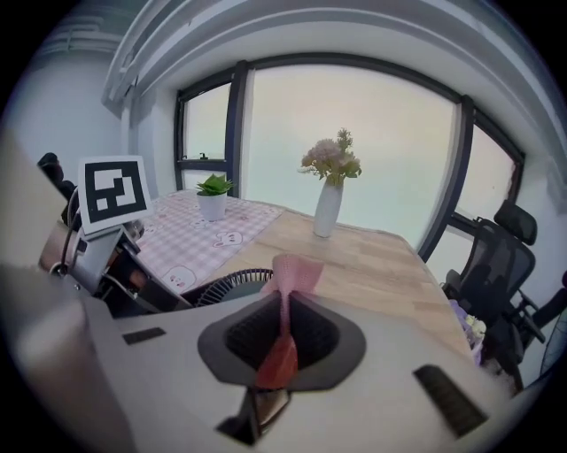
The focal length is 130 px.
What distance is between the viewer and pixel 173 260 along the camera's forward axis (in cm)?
26.4

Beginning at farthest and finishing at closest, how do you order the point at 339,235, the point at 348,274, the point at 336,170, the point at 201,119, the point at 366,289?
the point at 201,119
the point at 339,235
the point at 336,170
the point at 348,274
the point at 366,289

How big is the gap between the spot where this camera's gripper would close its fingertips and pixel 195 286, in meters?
0.213

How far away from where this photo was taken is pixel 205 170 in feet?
3.869

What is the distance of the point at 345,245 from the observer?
16.31 inches

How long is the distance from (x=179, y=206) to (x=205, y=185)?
0.968ft

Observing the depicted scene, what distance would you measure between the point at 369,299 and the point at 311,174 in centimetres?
89.7

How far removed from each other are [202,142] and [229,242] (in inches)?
55.77

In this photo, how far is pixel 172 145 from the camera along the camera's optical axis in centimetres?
114.8

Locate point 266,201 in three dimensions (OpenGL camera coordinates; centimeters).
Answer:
(-17.0, 22.7, -118.4)

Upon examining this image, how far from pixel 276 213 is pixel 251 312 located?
0.530 meters

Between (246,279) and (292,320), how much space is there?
0.095m

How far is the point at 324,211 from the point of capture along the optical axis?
1.323ft

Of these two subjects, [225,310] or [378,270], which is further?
[378,270]

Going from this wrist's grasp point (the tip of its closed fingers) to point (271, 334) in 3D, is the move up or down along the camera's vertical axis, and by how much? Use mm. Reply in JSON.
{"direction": "down", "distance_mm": 31}

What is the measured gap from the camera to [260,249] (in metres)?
0.355

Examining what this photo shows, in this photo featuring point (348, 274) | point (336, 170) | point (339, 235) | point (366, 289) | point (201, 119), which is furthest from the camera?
point (201, 119)

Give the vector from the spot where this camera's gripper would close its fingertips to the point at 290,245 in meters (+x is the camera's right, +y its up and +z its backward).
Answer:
(0.021, -0.002, -0.280)

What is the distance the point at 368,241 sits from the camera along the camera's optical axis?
1.482ft

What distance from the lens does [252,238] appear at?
0.395 m

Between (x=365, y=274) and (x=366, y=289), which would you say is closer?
(x=366, y=289)

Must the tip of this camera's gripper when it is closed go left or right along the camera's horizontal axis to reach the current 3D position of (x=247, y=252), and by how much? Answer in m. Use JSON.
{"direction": "left", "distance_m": 0.090}

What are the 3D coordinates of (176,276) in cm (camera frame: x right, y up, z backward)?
(-23.0, -10.6, -22.9)

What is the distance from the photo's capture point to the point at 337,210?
39.7 centimetres

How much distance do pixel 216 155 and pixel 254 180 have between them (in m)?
0.498

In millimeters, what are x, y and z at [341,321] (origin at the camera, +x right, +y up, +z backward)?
(31, -52, -61)

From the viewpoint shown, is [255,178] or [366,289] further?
[255,178]
